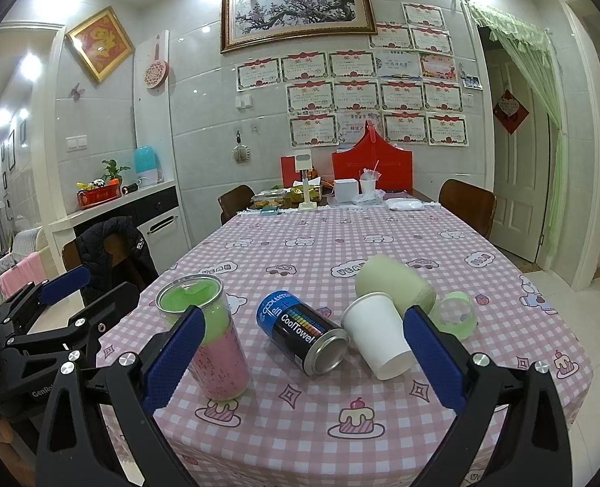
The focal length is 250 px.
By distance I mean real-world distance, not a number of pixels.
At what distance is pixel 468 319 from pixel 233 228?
74.1 centimetres

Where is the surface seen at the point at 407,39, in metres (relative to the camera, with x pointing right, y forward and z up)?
(0.639, 1.004, 1.215)

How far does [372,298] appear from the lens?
280 millimetres

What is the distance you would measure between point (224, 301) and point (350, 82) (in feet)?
4.63

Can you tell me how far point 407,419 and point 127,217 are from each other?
1.23 metres

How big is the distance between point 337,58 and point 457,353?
154.2cm

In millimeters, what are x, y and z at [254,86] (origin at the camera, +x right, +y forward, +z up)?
(-273, 1258, 937)

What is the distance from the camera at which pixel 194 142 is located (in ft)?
4.71

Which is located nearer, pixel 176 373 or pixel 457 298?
pixel 176 373

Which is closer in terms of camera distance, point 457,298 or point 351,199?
point 457,298

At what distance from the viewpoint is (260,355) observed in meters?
0.30

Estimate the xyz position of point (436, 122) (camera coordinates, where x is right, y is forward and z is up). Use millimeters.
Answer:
(802, 1184, 709)

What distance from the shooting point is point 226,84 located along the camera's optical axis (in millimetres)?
1268

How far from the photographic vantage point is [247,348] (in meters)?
0.31

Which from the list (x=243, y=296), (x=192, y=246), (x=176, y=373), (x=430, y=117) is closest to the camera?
(x=176, y=373)

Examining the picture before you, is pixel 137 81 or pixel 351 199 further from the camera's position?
pixel 137 81

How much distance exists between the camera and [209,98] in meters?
1.31

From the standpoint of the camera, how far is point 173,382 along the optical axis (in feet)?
0.24

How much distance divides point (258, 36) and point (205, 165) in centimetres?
91.6

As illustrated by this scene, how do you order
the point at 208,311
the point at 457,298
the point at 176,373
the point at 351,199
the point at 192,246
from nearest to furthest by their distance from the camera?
1. the point at 176,373
2. the point at 208,311
3. the point at 457,298
4. the point at 351,199
5. the point at 192,246

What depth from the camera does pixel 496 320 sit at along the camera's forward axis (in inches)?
10.93

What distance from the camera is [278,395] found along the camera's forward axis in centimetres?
23.8

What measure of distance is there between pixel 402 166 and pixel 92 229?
1.48 meters
